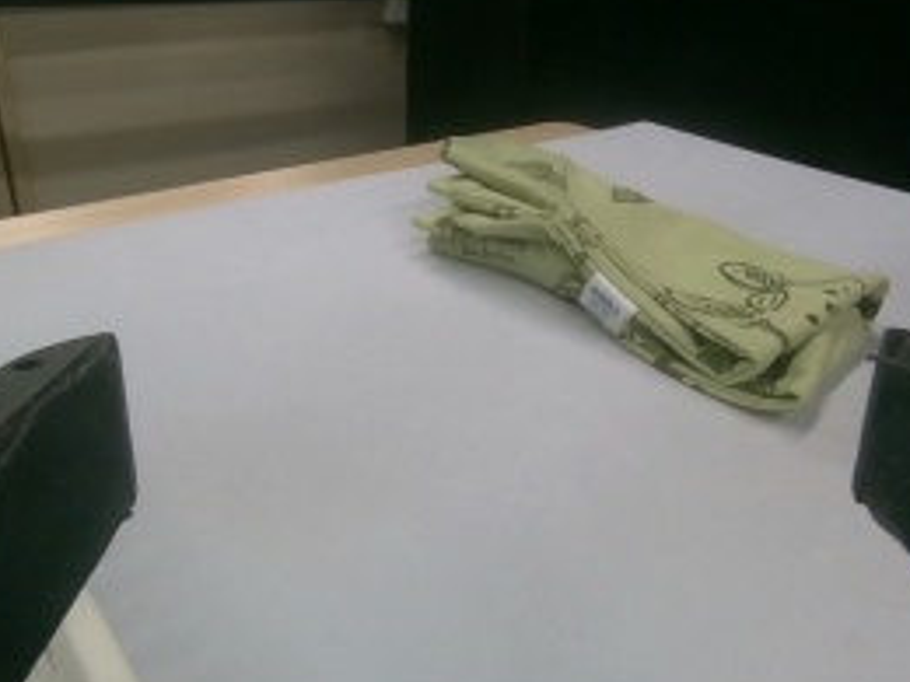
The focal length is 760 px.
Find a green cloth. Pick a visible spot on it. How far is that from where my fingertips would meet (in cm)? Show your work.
Where the fingertips would meet: at (481, 362), depth ≈ 11.4 cm
Green cloth: at (743, 316), depth ≈ 32.5 cm
Forward = object depth − fingertip depth = 32.5 − 11.4 = 21.1 cm
Right of the fingertips ≈ 13.1 cm
Down from the fingertips ≈ -0.6 cm
Total distance = √(forward² + right² + down²) = √(21.1² + 13.1² + (-0.6)²) = 24.8 cm
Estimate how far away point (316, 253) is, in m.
0.41
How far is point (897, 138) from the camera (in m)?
0.81
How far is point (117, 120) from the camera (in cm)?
150.8
